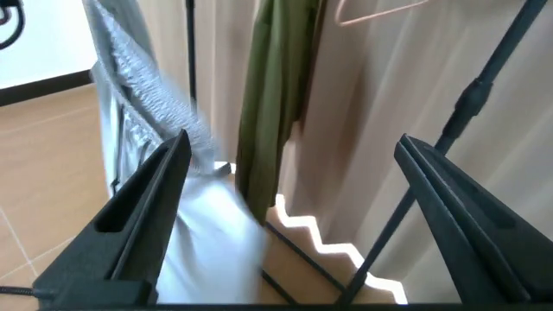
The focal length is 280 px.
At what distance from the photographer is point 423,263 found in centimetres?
90.2

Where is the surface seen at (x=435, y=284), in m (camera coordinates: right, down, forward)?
(0.514, 0.409, 0.913)

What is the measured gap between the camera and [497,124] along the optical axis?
1.944ft

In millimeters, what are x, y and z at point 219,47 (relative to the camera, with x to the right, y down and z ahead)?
(-178, -344, 883)

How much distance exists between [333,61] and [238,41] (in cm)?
29.5

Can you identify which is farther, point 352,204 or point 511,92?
point 352,204

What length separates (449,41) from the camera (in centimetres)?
56.6

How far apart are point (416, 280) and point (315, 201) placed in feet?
1.39

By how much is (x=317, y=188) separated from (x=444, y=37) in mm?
589

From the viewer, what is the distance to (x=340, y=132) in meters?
0.83

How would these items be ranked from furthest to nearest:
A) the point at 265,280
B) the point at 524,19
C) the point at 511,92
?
1. the point at 265,280
2. the point at 511,92
3. the point at 524,19

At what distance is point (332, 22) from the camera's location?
2.215ft

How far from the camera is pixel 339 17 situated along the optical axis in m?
0.66

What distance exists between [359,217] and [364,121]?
1.161 ft

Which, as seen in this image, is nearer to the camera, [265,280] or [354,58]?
[354,58]

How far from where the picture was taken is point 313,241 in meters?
1.04

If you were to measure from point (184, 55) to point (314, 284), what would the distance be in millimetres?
924

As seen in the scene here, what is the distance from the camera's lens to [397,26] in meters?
0.61

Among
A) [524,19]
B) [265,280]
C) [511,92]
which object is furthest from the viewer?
[265,280]

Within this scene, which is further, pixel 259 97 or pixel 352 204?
pixel 352 204

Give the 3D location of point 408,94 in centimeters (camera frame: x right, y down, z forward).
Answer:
(30.8, -14.9, 66.3)

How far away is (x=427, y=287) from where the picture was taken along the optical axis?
0.94m

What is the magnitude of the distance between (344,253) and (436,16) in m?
0.78
